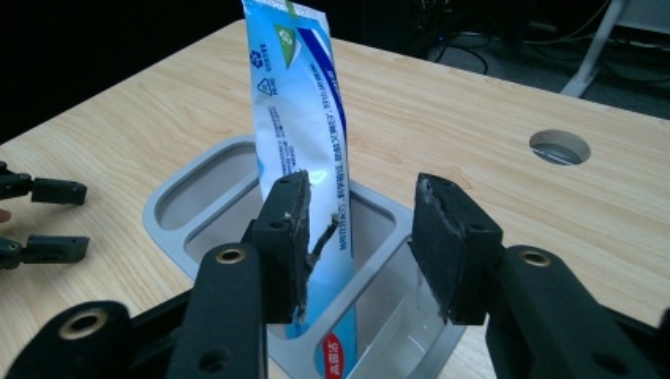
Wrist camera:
For the log: distance between the surface at (274, 226) and the surface at (223, 259) in centimetres? Just the number. Answer: 1.3
Which one is deeper in the image, the surface at (547, 100) or the surface at (664, 160)? Answer: surface at (547, 100)
I need to know if the surface at (575, 229) is closer than 20 cm to the camera. Reply YES or NO. Answer: NO
which one is more distant the surface at (274, 226) or the surface at (18, 183) Answer: surface at (18, 183)
I'm wondering how far the surface at (575, 229) is from the surface at (547, 100). Report lengths in centimetres. Just the number. Answer: 16.6
Find the distance between the surface at (293, 120) and the camera. Report lengths in centimetres. Just the number. Answer: 13.3
Compute the depth of the surface at (223, 259) in camera coordinates. Report lengths in centimetres. Just the number. Answer: 7.2
